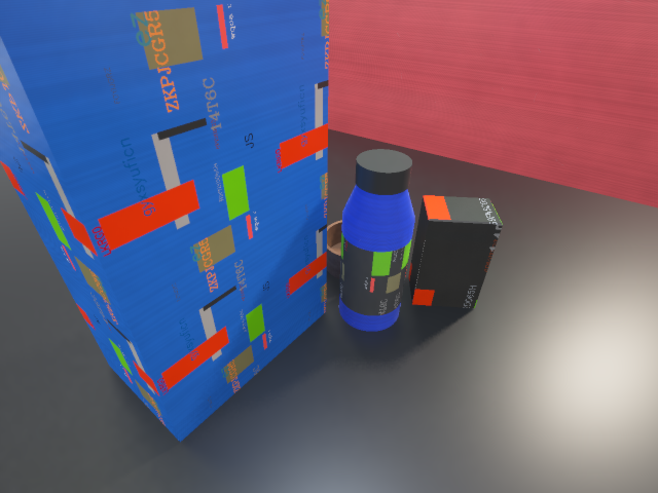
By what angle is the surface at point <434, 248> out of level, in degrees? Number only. 90
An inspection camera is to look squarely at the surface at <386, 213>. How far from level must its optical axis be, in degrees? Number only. 20
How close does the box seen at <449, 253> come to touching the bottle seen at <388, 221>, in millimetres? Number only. 10
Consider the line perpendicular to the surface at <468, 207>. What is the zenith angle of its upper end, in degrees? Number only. 0
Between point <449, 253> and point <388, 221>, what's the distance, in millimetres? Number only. 62
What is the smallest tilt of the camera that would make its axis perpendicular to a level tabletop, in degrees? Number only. 53
